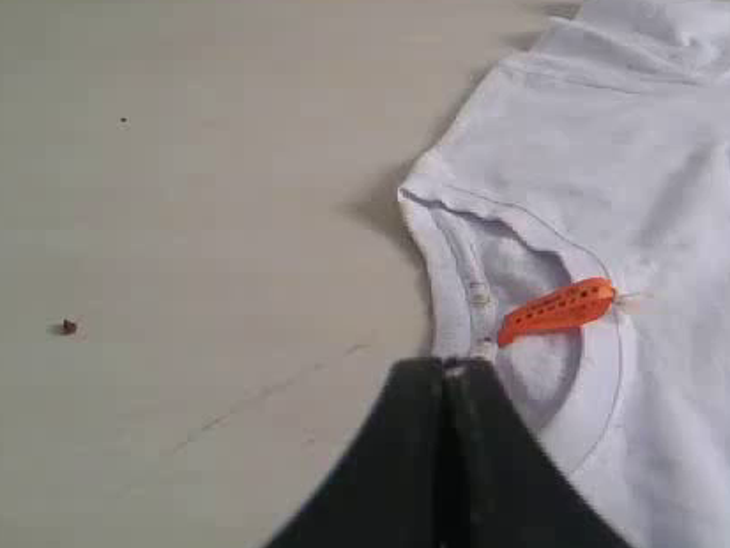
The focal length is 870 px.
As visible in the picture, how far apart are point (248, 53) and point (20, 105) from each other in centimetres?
14.1

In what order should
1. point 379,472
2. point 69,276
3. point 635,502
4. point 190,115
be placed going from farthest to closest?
1. point 190,115
2. point 69,276
3. point 635,502
4. point 379,472

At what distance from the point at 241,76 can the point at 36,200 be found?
154 mm

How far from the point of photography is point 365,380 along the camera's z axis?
0.35 m

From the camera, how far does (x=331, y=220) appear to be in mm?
436

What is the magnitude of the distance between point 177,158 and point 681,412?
0.972ft

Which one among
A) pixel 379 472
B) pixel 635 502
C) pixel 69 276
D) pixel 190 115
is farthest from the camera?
pixel 190 115

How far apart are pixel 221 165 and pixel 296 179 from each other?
0.04 meters

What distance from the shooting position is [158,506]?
0.32m

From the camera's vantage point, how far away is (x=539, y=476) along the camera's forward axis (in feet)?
0.28

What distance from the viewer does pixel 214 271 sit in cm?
41.1

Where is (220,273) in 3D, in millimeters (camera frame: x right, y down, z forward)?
(-66, -1, 410)

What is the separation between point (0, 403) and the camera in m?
0.36

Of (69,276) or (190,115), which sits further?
(190,115)

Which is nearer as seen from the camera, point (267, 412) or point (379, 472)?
point (379, 472)

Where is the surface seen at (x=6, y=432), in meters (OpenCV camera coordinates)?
(-0.133, 0.058, 0.348)

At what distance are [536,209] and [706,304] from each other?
9.6 centimetres

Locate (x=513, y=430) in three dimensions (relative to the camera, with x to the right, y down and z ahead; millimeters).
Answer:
(16, 17, 96)

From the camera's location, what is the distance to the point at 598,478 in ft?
1.02

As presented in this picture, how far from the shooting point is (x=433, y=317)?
38.0 cm

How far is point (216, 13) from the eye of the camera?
631 millimetres

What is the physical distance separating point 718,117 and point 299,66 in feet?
0.86

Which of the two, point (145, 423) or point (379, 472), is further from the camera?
point (145, 423)
